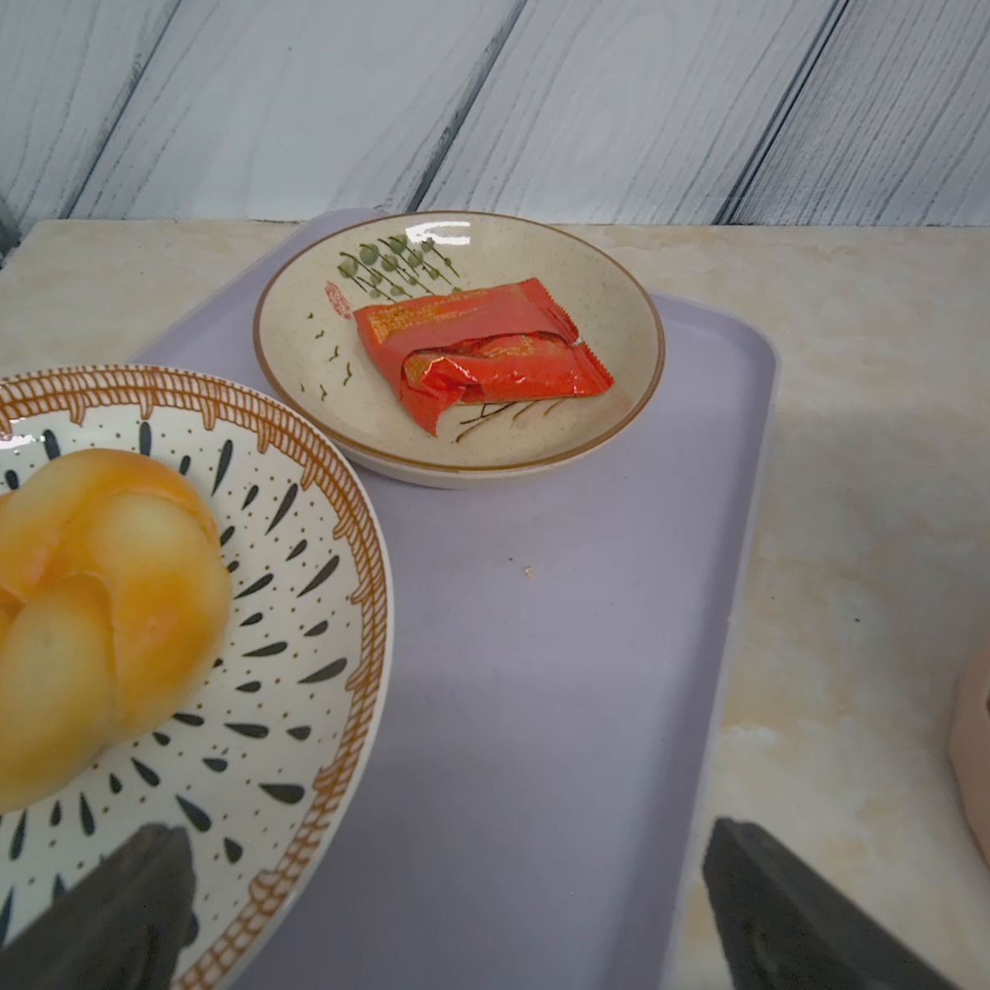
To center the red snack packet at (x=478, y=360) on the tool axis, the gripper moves 0.021 meters right and 0.039 meters up.
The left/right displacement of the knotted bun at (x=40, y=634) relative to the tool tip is 0.101 meters left.
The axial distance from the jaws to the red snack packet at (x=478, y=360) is 0.181 meters.
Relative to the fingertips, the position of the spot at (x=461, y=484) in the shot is higher.
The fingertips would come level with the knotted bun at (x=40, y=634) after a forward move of 0.053 meters.
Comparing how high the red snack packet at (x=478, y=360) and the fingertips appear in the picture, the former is higher.
